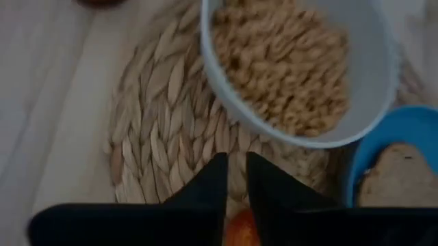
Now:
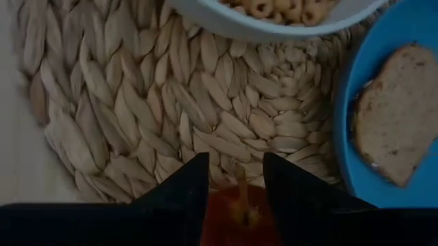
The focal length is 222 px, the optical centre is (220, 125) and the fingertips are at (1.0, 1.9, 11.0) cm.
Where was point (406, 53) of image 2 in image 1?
[396, 149]
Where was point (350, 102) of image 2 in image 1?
[353, 185]
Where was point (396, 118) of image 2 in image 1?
[393, 201]
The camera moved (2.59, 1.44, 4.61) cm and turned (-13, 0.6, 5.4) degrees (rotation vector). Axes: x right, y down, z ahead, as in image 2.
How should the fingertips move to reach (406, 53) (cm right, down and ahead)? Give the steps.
Same point in image 1: (396, 149)
Lens distortion: small
With the camera's turn undone = (396, 149) rotated by (13, -0.6, -5.4) degrees = (393, 82)
Parallax in y = 82 - 53 = 29 px
Pixels from centre = 82 - 125 = -43 px
Depth = (focal length · move down - pixels from centre · move ahead) / parallax = (222 · 1.44 - (-43) · 4.61) / 29 = (319.68 - (-198.23)) / 29 = 517.91 / 29 = 17.9 cm
Right of the camera ≈ 15.2 cm
Down from the camera ≈ -5.9 cm
Offset = (right, down, depth) - fingertips = (15.2, -5.9, 17.9) - (1.0, 1.9, 11.0) = (14.2, -7.8, 6.9) cm
Would the fingertips close on that exact spot? no
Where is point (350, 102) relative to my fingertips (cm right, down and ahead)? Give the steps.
Same point in image 1: (353, 185)
Lens distortion: small, but the point shifts too little to triangulate reliably
Depth by eye ≈ 17.3 cm
Right of the camera ≈ 10.3 cm
Down from the camera ≈ -1.8 cm
Offset = (right, down, depth) - fingertips = (10.3, -1.8, 17.3) - (1.0, 1.9, 11.0) = (9.3, -3.7, 6.3) cm
Would the fingertips close on that exact spot? no
